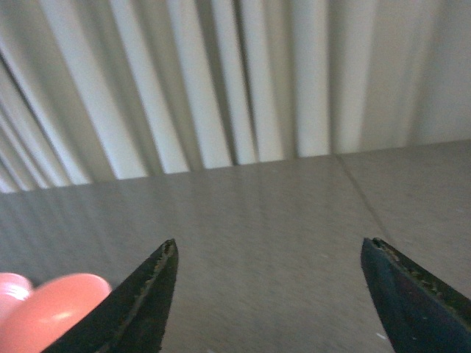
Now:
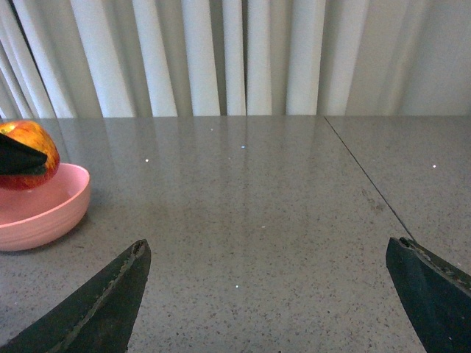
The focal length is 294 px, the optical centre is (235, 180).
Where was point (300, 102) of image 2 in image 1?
[311, 141]
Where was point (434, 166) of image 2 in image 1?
[463, 220]
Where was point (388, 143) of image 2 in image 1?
[408, 189]
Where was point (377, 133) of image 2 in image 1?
[395, 175]
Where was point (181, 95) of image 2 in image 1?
[190, 149]
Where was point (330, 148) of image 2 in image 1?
[347, 202]
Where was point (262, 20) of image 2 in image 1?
[264, 73]
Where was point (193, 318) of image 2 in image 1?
out of view
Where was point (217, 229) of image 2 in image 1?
[243, 334]
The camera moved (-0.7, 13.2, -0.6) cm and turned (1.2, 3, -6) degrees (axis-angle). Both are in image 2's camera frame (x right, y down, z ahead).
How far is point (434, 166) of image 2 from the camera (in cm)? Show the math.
In image 1: (463, 220)
Lens distortion: small
Corrected for the turn = (463, 220) rotated by (-1.2, -3, 6) degrees = (435, 247)
Parallax in y = 247 - 166 = 81 px
Pixels from centre = 247 - 180 = 67 px
Depth = (focal length * move down - pixels from centre * move ahead) / parallax = (294 * 13.2 - 67 * (-0.6)) / 81 = (3880.8 - (-40.2)) / 81 = 3921 / 81 = 48.4 cm
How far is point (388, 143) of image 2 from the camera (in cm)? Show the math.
In image 1: (408, 189)
Lens distortion: small
Corrected for the turn = (408, 189) rotated by (-1.2, -3, 6) degrees = (386, 212)
Parallax in y = 212 - 143 = 69 px
Pixels from centre = 212 - 180 = 32 px
Depth = (focal length * move down - pixels from centre * move ahead) / parallax = (294 * 13.2 - 32 * (-0.6)) / 69 = (3880.8 - (-19.2)) / 69 = 3900 / 69 = 56.5 cm
